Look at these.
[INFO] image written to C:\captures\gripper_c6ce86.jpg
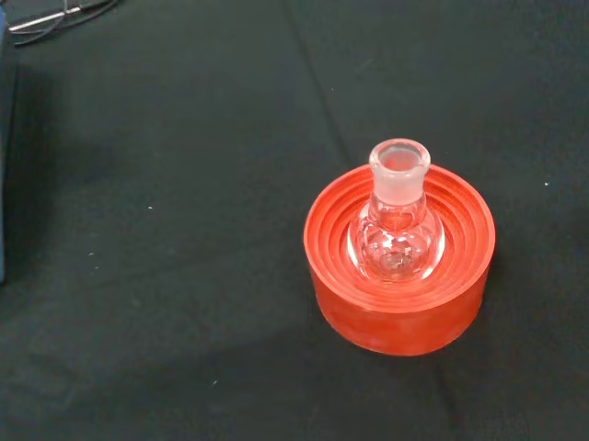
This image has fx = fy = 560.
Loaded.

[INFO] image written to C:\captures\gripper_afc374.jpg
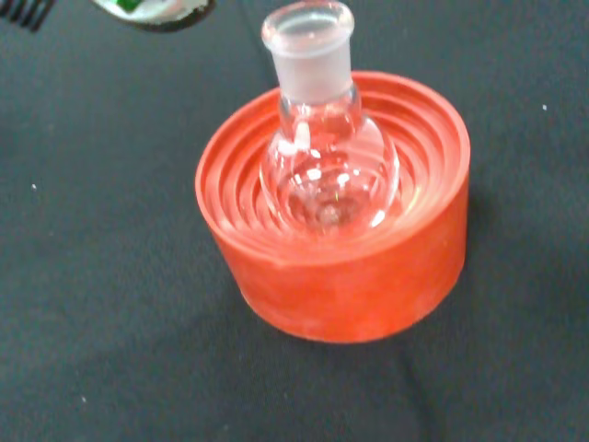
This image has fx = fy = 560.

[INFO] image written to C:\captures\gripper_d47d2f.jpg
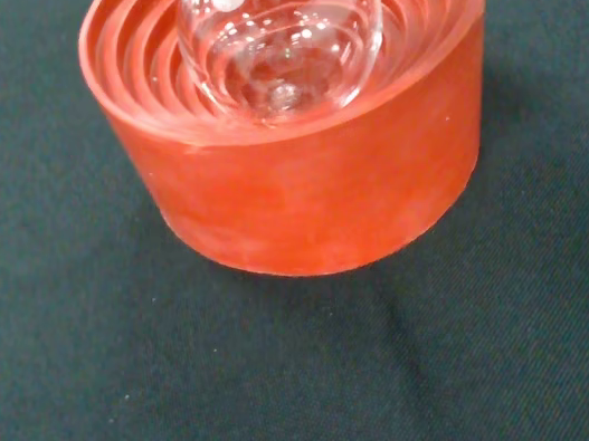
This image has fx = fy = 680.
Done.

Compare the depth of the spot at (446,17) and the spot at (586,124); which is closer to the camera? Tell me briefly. It's the spot at (446,17).
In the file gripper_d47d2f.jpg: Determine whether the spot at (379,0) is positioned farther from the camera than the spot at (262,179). Yes.
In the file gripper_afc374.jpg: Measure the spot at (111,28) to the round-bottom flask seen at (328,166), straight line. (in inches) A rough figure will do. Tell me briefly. Around 11 in, point to point.
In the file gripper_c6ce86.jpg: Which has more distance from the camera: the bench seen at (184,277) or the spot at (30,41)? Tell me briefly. the spot at (30,41)
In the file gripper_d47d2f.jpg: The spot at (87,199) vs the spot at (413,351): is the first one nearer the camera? No.
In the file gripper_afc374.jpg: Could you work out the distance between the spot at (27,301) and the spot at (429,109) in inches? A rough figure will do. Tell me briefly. I'd say 7 in.
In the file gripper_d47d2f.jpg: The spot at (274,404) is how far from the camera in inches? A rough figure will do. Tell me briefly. The depth is 6 in.
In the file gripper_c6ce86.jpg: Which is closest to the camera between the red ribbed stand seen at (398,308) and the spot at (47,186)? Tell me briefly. The red ribbed stand seen at (398,308) is closer to the camera.
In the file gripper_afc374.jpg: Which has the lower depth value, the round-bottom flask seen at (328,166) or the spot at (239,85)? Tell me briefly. The round-bottom flask seen at (328,166), it seems.
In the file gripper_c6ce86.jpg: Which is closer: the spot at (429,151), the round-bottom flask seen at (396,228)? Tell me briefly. The round-bottom flask seen at (396,228) is closer.
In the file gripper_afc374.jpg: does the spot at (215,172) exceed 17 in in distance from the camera No.
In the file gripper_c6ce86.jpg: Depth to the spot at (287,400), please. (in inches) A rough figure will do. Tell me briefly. The camera is 11 in from the spot at (287,400).
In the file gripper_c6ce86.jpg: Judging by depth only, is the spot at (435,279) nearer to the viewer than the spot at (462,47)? Yes.
